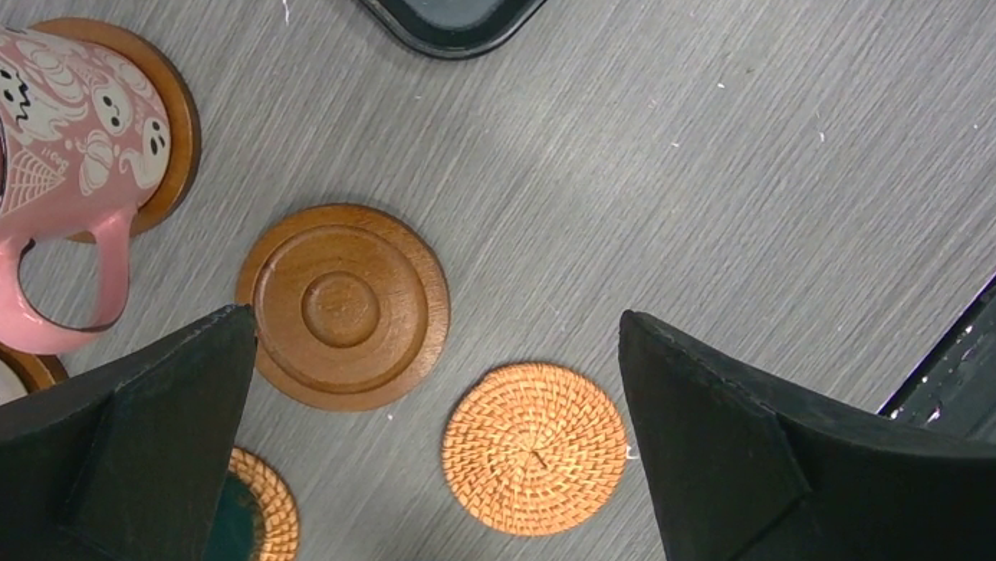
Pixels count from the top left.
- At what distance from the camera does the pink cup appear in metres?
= 0.188
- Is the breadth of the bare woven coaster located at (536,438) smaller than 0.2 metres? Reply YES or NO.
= YES.
